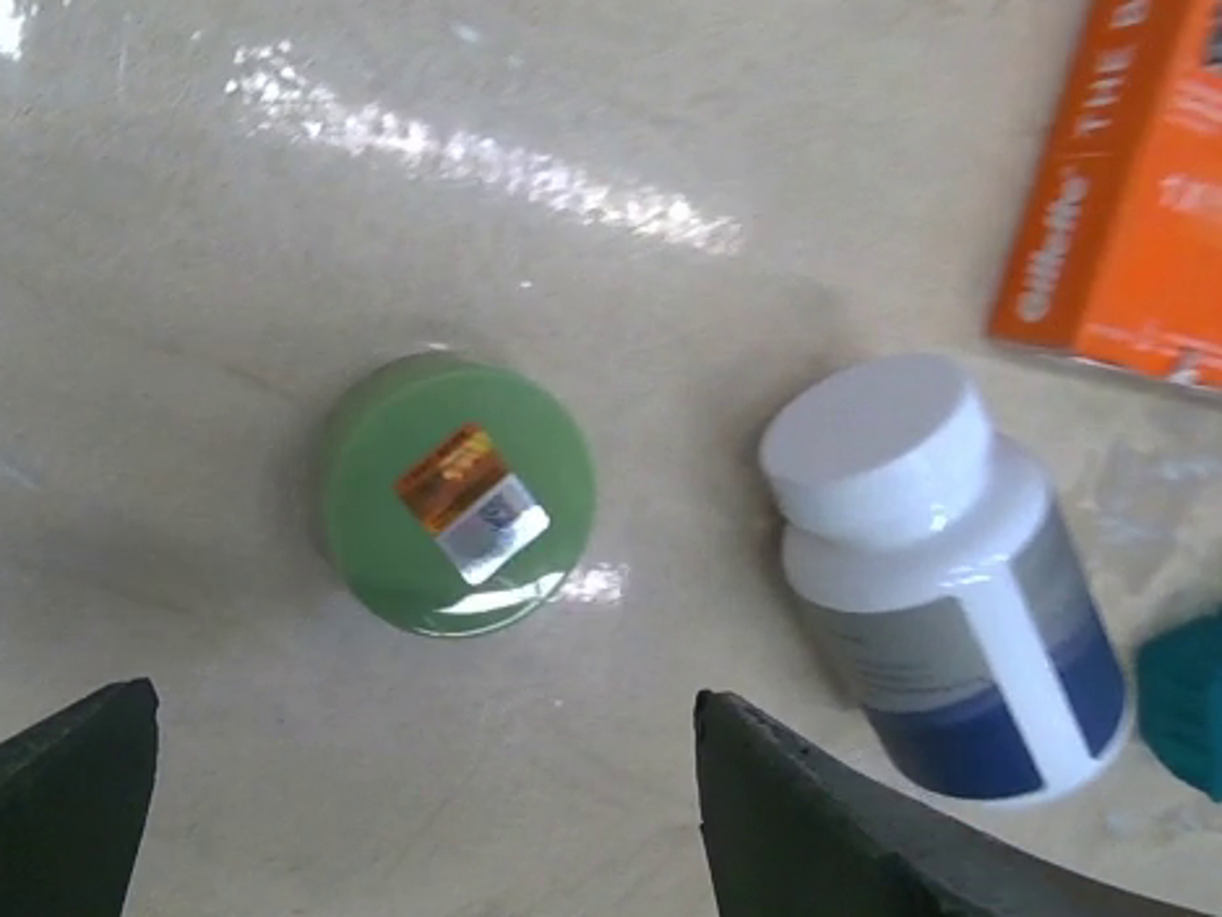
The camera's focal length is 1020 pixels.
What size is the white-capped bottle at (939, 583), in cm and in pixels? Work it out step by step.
Physical size ~ 9.3 cm
Endpoints: (853, 369), (1027, 802)
Size in pixels = sqrt((1027 - 853)**2 + (802 - 369)**2) = 467 px
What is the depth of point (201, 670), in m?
0.19
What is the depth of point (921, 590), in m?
0.18
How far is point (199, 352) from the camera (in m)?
0.17
